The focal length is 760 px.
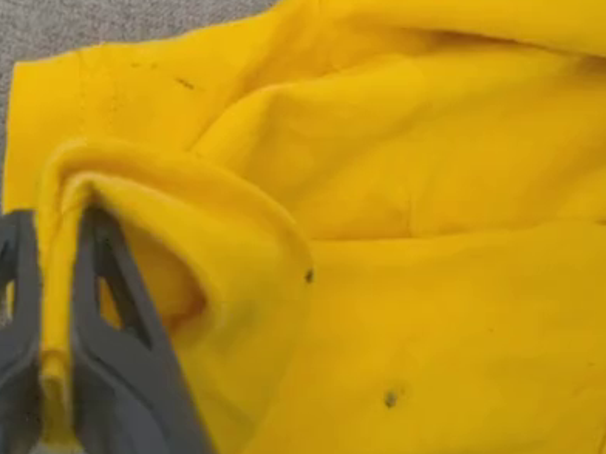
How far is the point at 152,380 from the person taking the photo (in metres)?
0.074

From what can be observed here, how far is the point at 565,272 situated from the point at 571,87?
49 millimetres

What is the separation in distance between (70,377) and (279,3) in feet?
0.355

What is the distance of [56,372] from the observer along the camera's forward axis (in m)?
0.074

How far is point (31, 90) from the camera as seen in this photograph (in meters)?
0.122

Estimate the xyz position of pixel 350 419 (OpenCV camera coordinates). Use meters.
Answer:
(0.008, 0.037, 0.163)

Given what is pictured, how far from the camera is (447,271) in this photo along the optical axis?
179mm

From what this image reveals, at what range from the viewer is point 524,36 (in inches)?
7.72

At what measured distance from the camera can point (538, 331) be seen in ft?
0.619

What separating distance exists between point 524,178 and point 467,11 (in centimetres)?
4.3

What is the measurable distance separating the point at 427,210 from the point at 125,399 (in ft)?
0.400

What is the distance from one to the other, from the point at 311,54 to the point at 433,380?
0.071 m

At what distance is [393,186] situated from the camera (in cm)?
17.8

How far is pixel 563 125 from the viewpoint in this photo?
0.211 m

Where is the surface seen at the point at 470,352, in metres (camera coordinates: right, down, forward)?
(0.033, 0.026, 0.178)

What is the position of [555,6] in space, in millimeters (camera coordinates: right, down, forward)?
(59, -53, 199)

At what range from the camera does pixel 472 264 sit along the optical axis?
0.601 ft
